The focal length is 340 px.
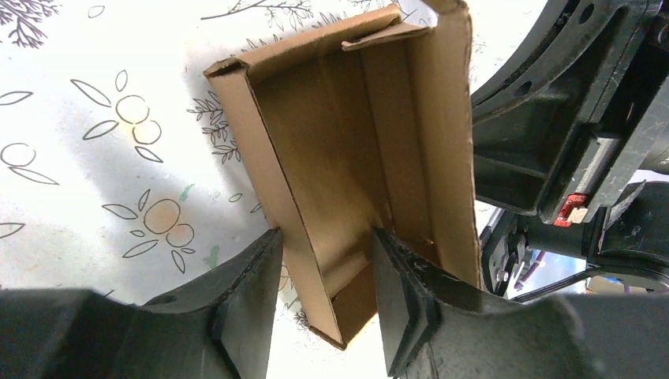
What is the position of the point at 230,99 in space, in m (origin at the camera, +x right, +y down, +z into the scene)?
(-0.037, -0.033, 0.118)

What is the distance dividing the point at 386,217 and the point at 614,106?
11.7 centimetres

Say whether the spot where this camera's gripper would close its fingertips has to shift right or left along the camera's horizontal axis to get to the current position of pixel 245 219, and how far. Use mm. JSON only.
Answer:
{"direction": "left", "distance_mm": 36}

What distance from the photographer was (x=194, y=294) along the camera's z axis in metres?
0.075

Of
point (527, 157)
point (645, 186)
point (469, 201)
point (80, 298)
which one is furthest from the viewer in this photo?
point (645, 186)

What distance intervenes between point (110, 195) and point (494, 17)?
0.307m

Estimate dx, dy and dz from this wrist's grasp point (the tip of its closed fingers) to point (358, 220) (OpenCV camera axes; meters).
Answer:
(0.014, -0.004, 0.036)

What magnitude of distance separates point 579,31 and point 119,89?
0.552 ft

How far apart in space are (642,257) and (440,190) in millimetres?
249

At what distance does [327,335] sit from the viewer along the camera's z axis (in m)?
0.164

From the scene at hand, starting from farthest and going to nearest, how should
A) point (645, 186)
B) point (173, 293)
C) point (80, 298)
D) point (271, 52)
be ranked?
1. point (645, 186)
2. point (271, 52)
3. point (173, 293)
4. point (80, 298)

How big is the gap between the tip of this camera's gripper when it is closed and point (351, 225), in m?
0.035

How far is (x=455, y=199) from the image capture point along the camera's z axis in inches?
5.46

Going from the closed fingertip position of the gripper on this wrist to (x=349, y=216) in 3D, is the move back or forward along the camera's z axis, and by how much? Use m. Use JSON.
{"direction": "forward", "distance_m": 0.032}

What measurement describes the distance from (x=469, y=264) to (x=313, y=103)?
98mm

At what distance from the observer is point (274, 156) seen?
0.382 ft

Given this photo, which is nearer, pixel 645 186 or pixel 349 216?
pixel 349 216

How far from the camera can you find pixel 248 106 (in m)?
0.111

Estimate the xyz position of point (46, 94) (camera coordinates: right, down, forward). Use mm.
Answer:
(-81, -27, 93)

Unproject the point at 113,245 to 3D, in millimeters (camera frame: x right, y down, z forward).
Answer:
(-72, 17, 109)

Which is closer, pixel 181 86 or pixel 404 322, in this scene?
pixel 404 322

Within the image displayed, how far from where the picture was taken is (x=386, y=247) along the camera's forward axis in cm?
12.2

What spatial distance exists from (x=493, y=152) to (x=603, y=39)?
0.208 feet

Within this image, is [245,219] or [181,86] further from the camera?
[245,219]

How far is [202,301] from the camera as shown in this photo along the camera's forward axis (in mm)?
70

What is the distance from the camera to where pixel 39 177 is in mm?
94

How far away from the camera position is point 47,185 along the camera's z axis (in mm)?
96
